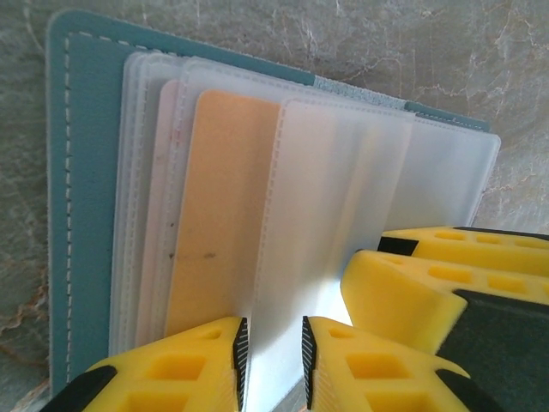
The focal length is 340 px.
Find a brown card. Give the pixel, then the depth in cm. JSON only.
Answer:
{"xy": [219, 215], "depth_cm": 7.9}

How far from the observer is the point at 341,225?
0.106m

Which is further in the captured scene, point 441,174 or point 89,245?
point 441,174

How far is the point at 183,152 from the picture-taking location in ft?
0.229

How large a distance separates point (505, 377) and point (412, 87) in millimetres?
90

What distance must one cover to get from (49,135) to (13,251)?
1.00 inches

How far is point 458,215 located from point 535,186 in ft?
0.355

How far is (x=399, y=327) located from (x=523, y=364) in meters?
0.025

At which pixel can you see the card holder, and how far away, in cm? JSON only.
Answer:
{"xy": [81, 172], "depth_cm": 6.4}

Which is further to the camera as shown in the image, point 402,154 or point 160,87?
point 402,154

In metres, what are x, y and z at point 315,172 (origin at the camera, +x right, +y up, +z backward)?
(0.012, 0.009, -0.092)

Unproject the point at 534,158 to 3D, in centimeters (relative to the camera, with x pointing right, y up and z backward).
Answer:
(15.7, 2.9, -19.8)

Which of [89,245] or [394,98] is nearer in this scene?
[89,245]

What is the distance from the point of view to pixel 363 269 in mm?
101

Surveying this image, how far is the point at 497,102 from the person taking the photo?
15.2 centimetres

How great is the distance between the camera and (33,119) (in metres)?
0.061

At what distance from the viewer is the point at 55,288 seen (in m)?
0.069

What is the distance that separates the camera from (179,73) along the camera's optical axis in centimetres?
6.7

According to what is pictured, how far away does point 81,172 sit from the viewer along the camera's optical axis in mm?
64
